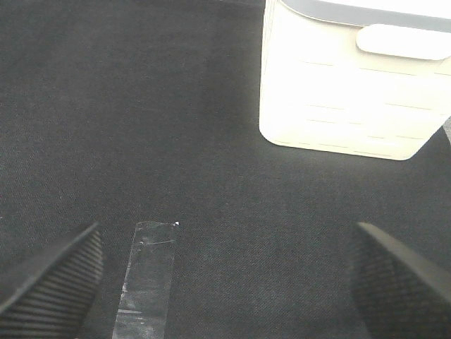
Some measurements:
1. If the end effector should aim straight at the white bin located at <352, 92>, what in-plane move is needed? (in millimetres) Answer in a sentence.
Move the gripper 141 millimeters to the right and 2 millimeters up.
2. What distance along the pointing axis separates the jaws from the white bin located at <352, 92>? (in millimetres) Answer in a sentence.
It's 273 millimeters.
